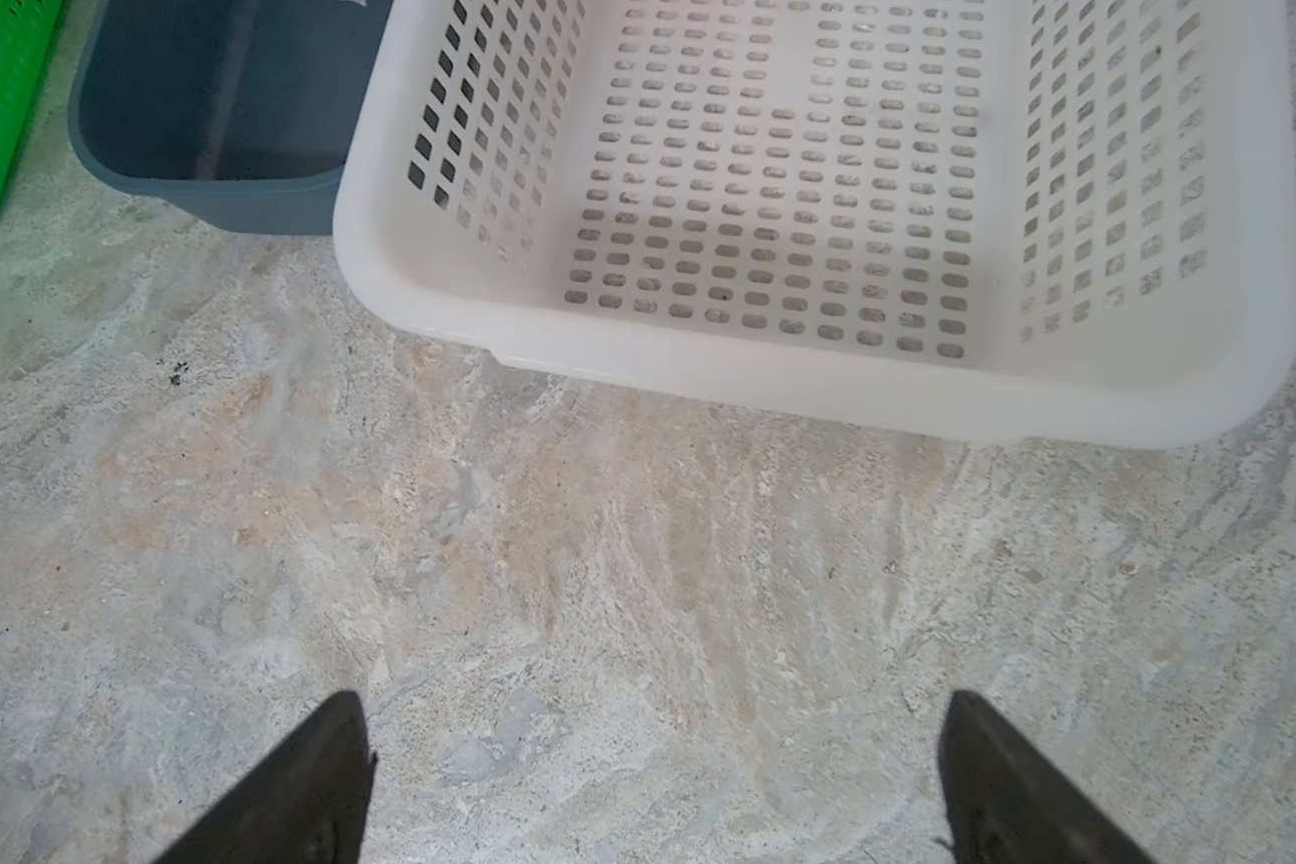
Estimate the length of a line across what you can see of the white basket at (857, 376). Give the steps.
Actual size ≈ 26.7 cm
Edge pixels: (371, 76), (1289, 76)
Apparent size = 1289 − 371 = 918 px
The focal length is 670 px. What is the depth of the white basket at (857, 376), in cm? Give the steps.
Depth = focal length × actual size / apparent size = 670 × 26.7 / 918 = 19.5 cm
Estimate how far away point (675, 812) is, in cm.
24.7
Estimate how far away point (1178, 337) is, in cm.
18.4
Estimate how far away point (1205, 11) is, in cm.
19.9
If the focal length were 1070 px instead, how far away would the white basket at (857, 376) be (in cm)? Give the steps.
Depth = focal length × actual size / apparent size = 1070 × 26.7 / 918 = 31.1 cm
